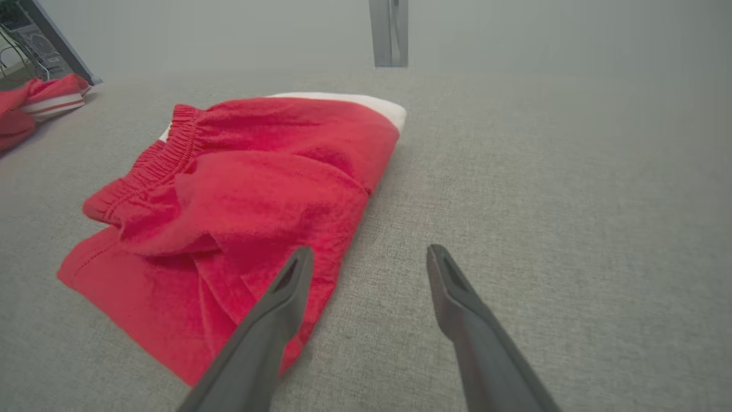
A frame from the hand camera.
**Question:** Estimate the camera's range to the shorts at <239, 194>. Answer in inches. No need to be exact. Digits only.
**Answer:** 5

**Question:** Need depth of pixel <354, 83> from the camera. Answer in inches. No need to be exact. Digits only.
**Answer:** 12

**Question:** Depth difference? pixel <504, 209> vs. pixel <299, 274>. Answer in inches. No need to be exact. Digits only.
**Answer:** 3

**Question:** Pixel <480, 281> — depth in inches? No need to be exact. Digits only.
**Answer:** 6

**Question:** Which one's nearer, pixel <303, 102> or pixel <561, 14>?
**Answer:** pixel <303, 102>

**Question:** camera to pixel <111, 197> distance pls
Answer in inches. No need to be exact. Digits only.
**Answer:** 6

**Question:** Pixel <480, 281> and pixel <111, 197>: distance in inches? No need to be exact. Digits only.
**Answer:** 8

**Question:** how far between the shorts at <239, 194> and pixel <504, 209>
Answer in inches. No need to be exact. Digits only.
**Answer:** 6

